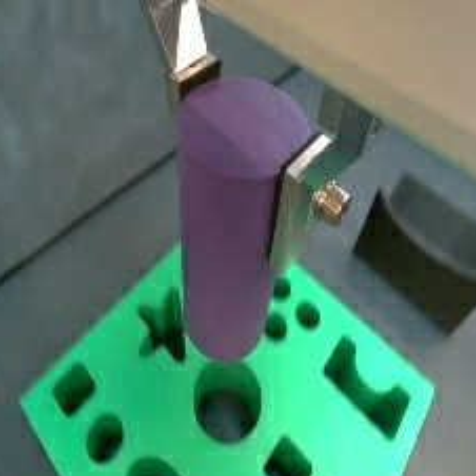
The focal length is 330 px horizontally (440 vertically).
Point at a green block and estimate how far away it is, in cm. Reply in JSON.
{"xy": [338, 413], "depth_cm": 24.9}
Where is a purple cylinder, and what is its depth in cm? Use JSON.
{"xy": [234, 135], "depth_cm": 11.7}
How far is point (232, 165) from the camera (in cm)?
10.9
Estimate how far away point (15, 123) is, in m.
0.350
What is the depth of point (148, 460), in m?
0.235
